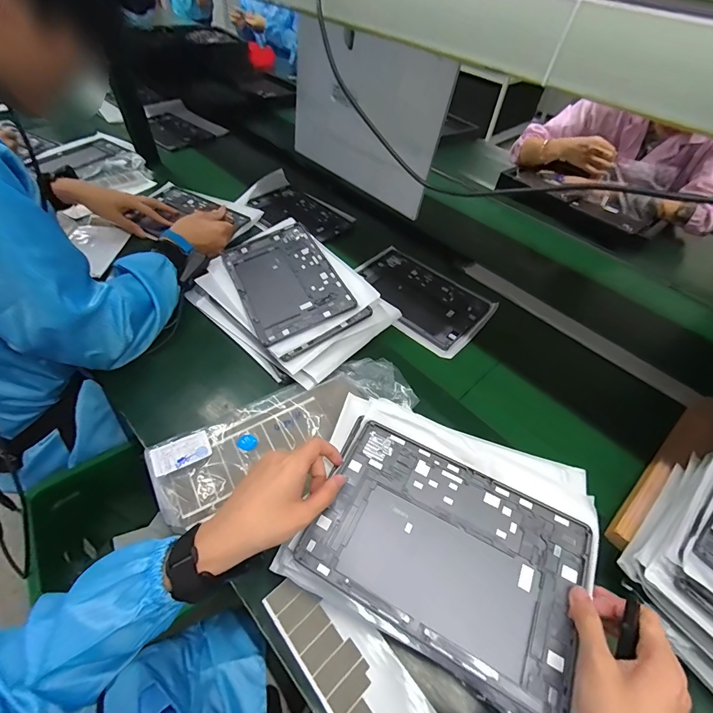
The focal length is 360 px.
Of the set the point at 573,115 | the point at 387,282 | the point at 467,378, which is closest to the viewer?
the point at 467,378

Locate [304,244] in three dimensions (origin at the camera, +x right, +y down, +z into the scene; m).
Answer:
(-0.100, -0.213, 0.687)

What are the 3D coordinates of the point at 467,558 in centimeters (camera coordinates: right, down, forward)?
(11.0, 20.0, 35.9)

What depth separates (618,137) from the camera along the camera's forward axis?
3.315 feet

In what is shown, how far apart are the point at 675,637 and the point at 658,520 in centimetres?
11.4

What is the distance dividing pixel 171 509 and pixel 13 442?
1.331ft

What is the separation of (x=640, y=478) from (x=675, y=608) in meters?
0.182

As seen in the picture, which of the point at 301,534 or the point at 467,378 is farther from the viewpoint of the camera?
the point at 467,378

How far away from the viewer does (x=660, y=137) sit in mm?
963

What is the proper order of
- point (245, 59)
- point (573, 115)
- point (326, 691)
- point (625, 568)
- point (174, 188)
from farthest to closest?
point (245, 59)
point (573, 115)
point (174, 188)
point (625, 568)
point (326, 691)

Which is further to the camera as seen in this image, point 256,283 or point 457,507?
point 256,283

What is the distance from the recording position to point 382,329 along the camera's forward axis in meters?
0.621

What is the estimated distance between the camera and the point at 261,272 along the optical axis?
2.148ft

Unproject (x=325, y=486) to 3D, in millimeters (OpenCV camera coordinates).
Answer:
(-32, 131, 365)

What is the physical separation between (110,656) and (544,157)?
1.298 m

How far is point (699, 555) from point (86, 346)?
29.58 inches

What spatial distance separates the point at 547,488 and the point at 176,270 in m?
0.660

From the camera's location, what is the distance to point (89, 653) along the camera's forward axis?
27.1 centimetres

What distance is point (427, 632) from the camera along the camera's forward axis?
318mm

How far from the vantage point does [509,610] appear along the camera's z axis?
1.091 ft

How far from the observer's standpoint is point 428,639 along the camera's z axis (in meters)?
0.314

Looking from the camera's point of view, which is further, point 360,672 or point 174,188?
point 174,188

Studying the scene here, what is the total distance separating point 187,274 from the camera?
0.651m
